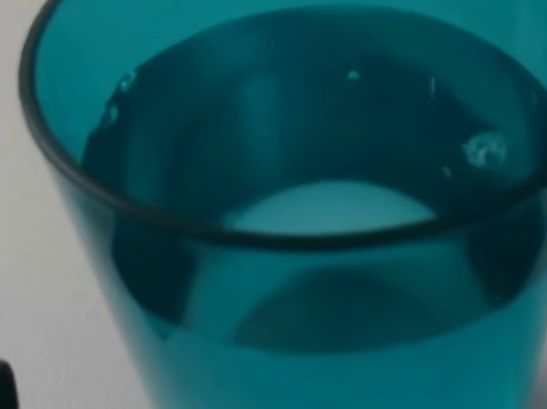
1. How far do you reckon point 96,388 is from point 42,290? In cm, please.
3.1 centimetres
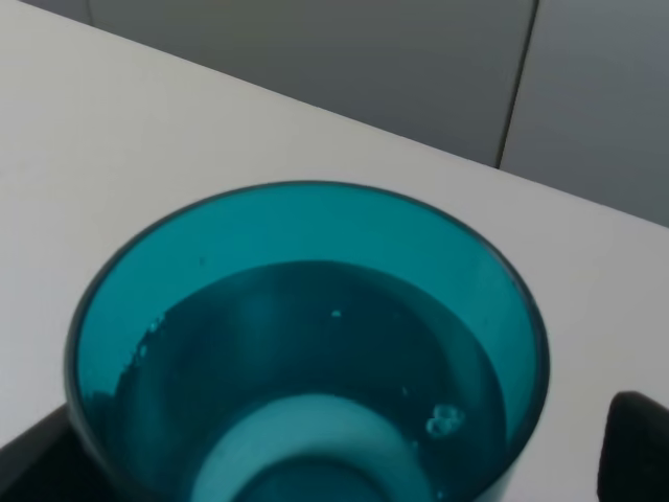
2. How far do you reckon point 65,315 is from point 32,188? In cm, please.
8.3 centimetres
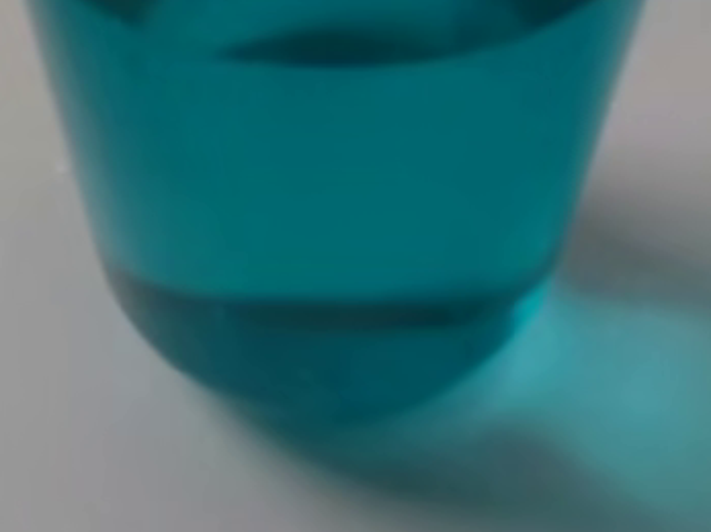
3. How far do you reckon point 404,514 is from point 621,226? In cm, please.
5.9 centimetres
